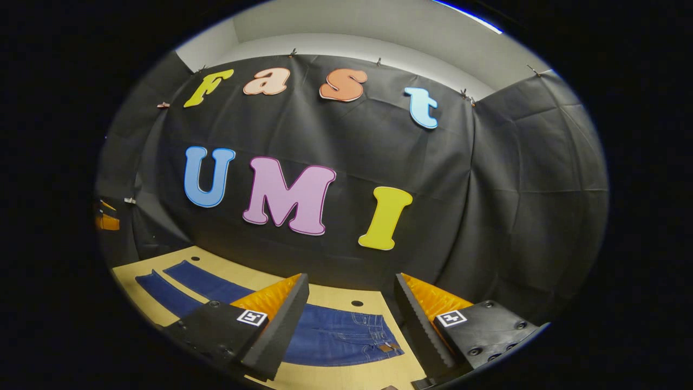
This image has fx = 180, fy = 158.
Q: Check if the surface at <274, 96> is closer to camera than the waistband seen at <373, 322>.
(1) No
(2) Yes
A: (1)
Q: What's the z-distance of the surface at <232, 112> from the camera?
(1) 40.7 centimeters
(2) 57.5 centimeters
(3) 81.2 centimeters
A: (2)
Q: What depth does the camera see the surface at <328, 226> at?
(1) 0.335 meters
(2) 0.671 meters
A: (2)
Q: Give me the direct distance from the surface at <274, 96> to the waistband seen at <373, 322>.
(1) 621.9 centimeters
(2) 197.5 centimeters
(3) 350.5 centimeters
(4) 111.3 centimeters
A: (4)
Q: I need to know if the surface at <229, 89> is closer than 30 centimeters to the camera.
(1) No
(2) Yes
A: (1)
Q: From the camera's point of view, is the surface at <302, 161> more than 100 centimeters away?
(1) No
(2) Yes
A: (1)
